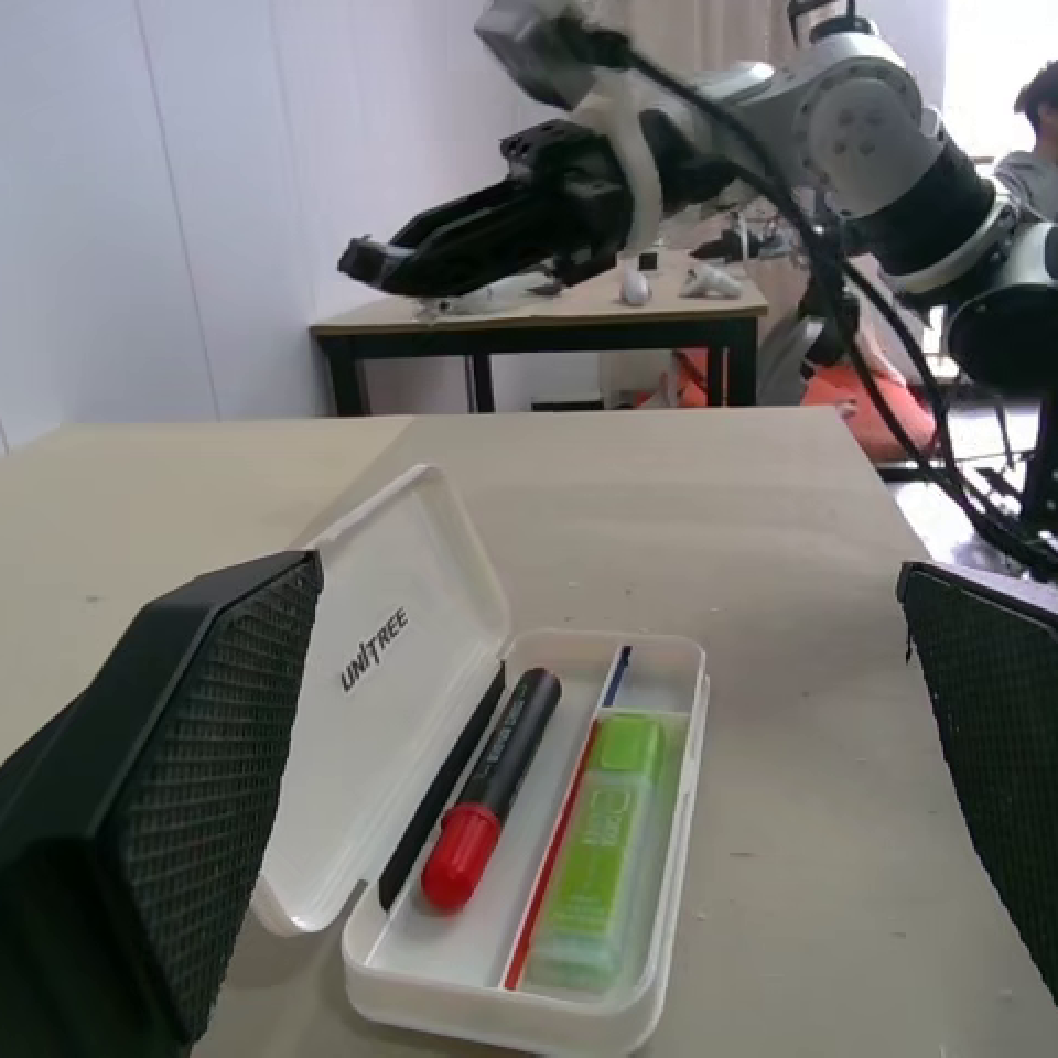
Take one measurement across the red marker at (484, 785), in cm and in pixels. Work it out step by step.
Actual size ≈ 1.7 cm
Edges: (467, 778), (515, 800)
Apparent size = sqrt((515 - 467)^2 + (800 - 778)^2) = 53 px
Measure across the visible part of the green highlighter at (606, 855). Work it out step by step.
Actual size ≈ 2.4 cm
Edges: (563, 845), (645, 864)
Apparent size = sqrt((645 - 563)^2 + (864 - 845)^2) = 84 px
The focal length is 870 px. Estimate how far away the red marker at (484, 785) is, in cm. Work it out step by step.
Distance = focal length * actual size / apparent size = 870 * 1.7 / 53 = 27.9 cm
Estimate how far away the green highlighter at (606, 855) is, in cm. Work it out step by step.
Distance = focal length * actual size / apparent size = 870 * 2.4 / 84 = 24.9 cm
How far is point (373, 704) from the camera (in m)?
0.278
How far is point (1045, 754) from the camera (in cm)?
7.4
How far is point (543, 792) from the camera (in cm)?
29.3
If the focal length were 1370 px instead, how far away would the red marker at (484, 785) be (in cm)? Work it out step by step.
Distance = focal length * actual size / apparent size = 1370 * 1.7 / 53 = 43.9 cm
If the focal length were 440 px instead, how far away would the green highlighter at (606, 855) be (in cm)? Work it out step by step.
Distance = focal length * actual size / apparent size = 440 * 2.4 / 84 = 12.6 cm
